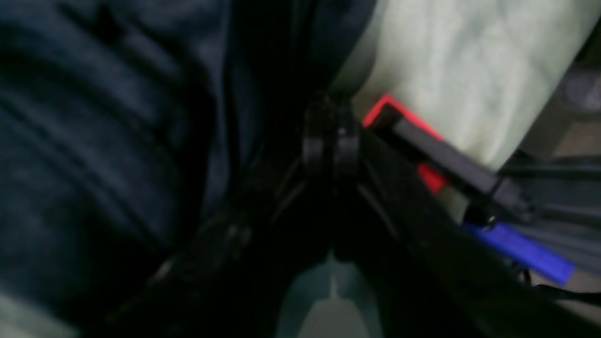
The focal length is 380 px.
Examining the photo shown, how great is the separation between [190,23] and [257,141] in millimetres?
38

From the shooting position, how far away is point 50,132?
0.10 m

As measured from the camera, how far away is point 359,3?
0.355 feet

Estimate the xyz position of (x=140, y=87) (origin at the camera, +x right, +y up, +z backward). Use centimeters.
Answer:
(-4.2, 2.2, -10.3)

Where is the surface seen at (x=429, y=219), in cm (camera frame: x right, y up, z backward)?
(2.4, -0.9, -6.9)

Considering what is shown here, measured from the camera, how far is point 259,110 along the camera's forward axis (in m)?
0.11

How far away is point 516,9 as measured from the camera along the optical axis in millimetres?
113

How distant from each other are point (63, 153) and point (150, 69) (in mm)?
30

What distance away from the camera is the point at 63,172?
98 mm

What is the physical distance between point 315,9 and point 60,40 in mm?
68

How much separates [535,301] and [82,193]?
10.0cm

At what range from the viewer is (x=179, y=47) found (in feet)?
0.35

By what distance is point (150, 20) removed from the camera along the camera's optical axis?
0.10 m

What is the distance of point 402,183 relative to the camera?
0.259ft

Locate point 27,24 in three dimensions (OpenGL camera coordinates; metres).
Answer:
(-0.068, 0.036, -0.098)

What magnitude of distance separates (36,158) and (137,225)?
28mm

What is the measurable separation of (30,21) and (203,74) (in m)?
0.04

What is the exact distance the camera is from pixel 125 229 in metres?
0.10
